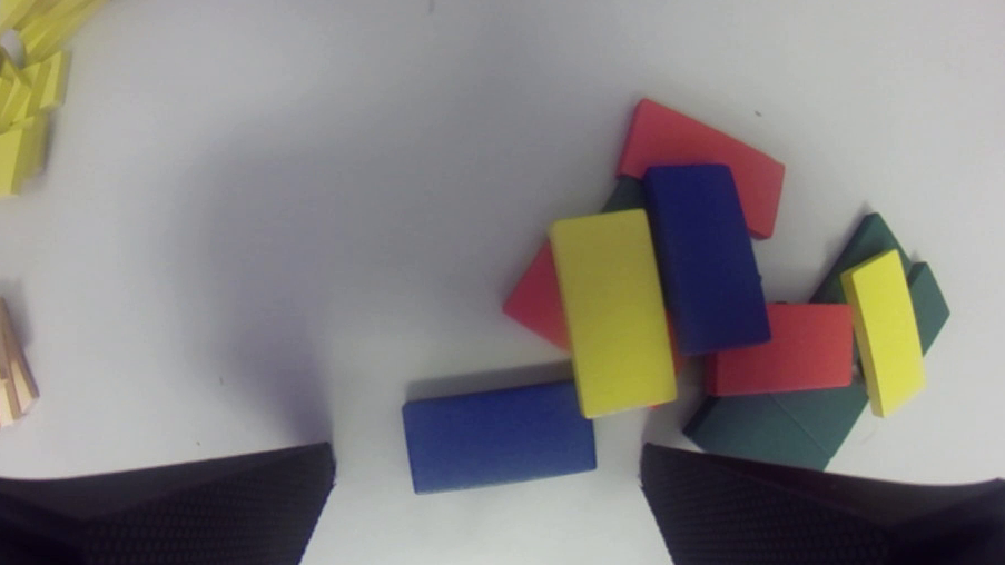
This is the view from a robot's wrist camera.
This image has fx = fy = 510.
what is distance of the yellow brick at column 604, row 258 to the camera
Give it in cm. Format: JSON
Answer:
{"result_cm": 10.4}
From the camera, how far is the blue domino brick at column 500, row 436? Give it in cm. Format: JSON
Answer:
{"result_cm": 11.1}
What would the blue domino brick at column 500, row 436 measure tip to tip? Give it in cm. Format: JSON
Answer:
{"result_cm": 4.1}
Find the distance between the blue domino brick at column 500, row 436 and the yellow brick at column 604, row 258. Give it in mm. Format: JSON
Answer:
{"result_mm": 45}
